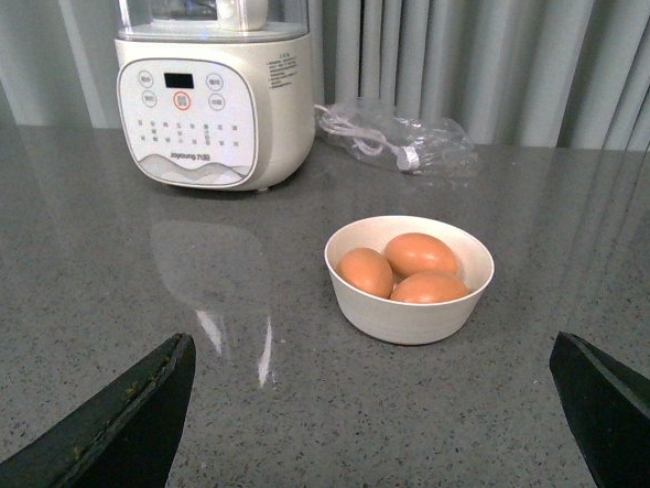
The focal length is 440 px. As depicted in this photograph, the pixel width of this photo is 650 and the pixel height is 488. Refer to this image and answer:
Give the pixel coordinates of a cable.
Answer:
(408, 158)

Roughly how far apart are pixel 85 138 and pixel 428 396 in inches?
27.10

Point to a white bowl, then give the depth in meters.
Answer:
(416,318), 0.273 meters

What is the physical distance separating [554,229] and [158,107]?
1.399ft

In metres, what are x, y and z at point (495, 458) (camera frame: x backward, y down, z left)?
(-0.227, 0.113, -0.090)

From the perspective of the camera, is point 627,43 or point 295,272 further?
point 627,43

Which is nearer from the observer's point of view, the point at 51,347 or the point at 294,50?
the point at 51,347

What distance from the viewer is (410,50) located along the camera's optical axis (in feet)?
2.09

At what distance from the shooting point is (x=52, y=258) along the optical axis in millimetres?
395

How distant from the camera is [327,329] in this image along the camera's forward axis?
314 mm

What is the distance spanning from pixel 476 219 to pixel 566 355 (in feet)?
1.29

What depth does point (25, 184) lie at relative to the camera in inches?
21.43

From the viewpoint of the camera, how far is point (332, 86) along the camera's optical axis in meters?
0.69

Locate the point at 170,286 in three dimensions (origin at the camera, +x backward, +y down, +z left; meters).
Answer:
(-0.359, 0.035, 0.126)

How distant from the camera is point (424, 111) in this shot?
2.254ft

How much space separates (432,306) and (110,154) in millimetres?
557

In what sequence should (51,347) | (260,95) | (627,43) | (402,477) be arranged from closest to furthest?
(402,477) → (51,347) → (260,95) → (627,43)

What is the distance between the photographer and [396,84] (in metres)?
0.67

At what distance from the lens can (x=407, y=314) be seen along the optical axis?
271 mm
